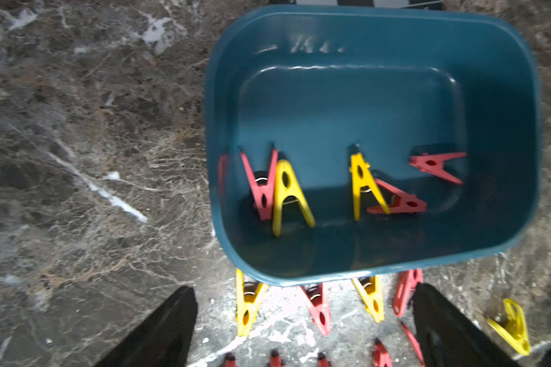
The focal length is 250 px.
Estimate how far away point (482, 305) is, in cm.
26.2
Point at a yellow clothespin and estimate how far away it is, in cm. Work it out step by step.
Pixel: (514, 332)
Opposite edges: (504, 339), (525, 318)
Span in pixels = √((525 − 504)² + (339 − 318)²) = 30 px
Physical span ≈ 3.2 cm
Depth = focal length × physical span / span in pixels = 250 × 3.2 / 30 = 26.7 cm
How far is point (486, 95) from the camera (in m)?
0.23
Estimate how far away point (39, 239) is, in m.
0.19
